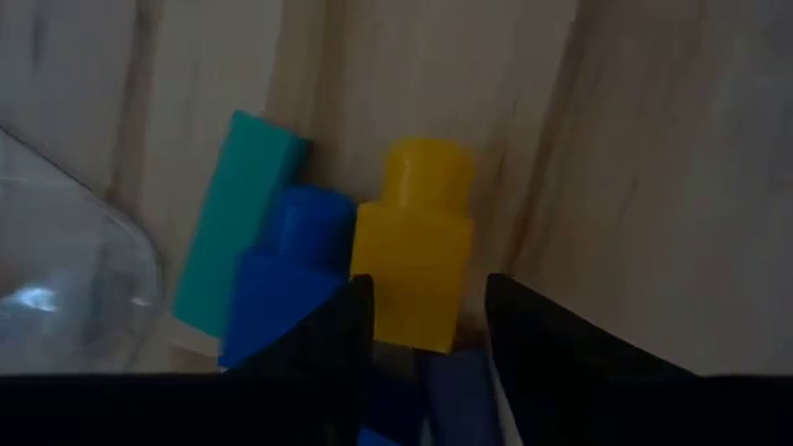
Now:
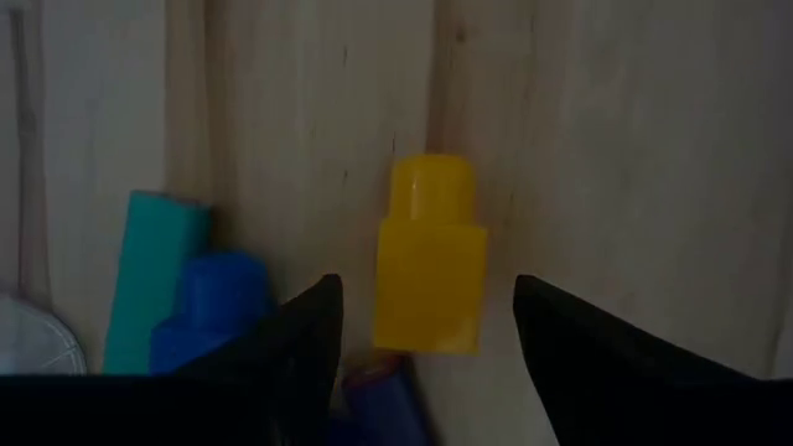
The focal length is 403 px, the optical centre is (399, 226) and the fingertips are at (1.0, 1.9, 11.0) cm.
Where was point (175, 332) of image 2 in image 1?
[262, 259]
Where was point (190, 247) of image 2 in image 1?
[285, 174]
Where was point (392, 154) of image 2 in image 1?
[508, 118]
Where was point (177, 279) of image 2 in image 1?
[268, 205]
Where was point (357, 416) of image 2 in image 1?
[424, 386]
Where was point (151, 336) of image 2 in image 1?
[236, 262]
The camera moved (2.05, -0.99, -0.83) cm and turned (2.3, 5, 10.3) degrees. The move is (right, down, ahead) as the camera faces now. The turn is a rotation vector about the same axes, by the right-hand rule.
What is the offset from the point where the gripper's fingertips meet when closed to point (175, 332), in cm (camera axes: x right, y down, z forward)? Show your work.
Match in image 1: (262, 259)
Lens distortion: small
With the camera's turn undone = (262, 259) rotated by (-2.3, -5, -10.3) degrees = (231, 305)
Parallax in x = 231 - 175 = 56 px
Pixels from centre = 231 - 399 = -168 px
Depth = (focal length · move right - pixels from centre · move ahead) / parallax = (403 · 2.05 - (-168) · (-0.83)) / 56 = (826.15 - 139.44) / 56 = 686.71 / 56 = 12.3 cm
Right of the camera = (x - centre x) · depth / focal length = (175 - 399) · 12.3 / 403 = -6.8 cm
Down from the camera = (y - centre y) · depth / focal length = (332 - 226) · 12.3 / 403 = 3.2 cm
From the fingertips = (right, down, depth) - fingertips = (-6.8, 3.2, 12.3) - (1.0, 1.9, 11.0) = (-7.8, 1.3, 1.3) cm
Between the fingers? no
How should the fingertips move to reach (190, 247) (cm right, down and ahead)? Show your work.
Match in image 1: (285, 174)
Lens distortion: small
With the camera's turn undone = (285, 174) rotated by (-2.3, -5, -10.3) degrees = (240, 214)
Parallax in x = 240 - 190 = 50 px
Pixels from centre = 240 - 399 = -159 px
Depth = (focal length · move right - pixels from centre · move ahead) / parallax = (403 · 2.05 - (-159) · (-0.83)) / 50 = (826.15 - 131.97) / 50 = 694.18 / 50 = 13.9 cm
Right of the camera = (x - centre x) · depth / focal length = (190 - 399) · 13.9 / 403 = -7.2 cm
Down from the camera = (y - centre y) · depth / focal length = (247 - 226) · 13.9 / 403 = 0.7 cm
From the fingertips = (right, down, depth) - fingertips = (-7.2, 0.7, 13.9) - (1.0, 1.9, 11.0) = (-8.2, -1.2, 2.9) cm
Between the fingers? no
